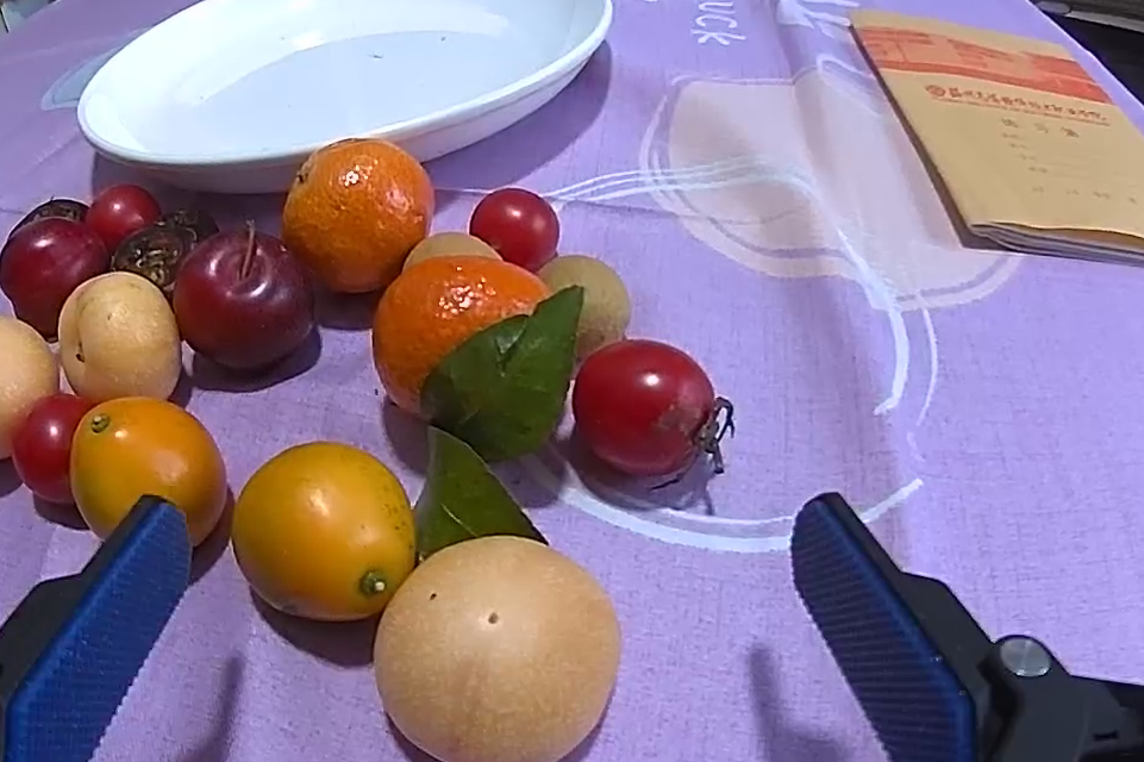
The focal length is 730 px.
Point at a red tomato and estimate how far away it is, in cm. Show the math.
Pixel: (649, 408)
Edges: (572, 408), (730, 408)
Size in the image = 730 − 572 = 158 px
Actual size ≈ 3.6 cm
Depth = focal length × actual size / size in the image = 730 × 3.6 / 158 = 16.6 cm
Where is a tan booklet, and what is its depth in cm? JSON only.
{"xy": [1032, 150], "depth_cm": 24.7}
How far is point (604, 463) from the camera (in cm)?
17.3
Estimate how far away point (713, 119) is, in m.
0.286
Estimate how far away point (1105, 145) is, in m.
0.249
